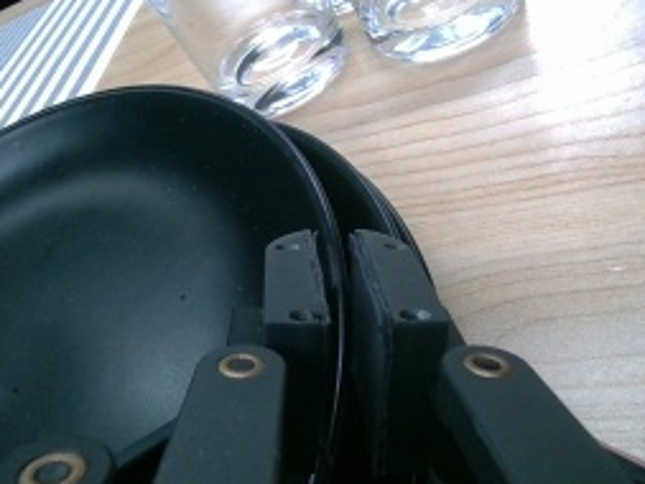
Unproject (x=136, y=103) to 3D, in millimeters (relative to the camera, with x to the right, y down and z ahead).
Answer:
(-66, -49, 192)

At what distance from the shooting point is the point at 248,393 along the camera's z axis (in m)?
0.065

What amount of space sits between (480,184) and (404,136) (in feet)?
0.129

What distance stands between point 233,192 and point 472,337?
82 millimetres

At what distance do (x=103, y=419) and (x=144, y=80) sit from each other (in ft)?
0.744

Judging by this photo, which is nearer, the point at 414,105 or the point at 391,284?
the point at 391,284

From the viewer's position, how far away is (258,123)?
153 millimetres

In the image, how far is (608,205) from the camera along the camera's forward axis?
0.153m

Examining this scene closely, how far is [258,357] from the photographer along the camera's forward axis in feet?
0.233

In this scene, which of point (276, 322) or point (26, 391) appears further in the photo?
point (26, 391)

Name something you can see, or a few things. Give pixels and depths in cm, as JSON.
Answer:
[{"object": "top plate", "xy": [65, 256], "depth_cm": 19.6}]

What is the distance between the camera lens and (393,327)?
0.247ft

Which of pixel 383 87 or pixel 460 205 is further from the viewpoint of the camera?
pixel 383 87

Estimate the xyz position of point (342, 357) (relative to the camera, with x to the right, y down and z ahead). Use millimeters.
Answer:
(3, 19, 91)

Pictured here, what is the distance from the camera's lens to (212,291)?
165 millimetres

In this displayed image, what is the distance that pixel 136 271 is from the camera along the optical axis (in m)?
0.182

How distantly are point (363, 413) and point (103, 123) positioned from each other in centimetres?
16.1

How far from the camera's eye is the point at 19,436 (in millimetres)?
161
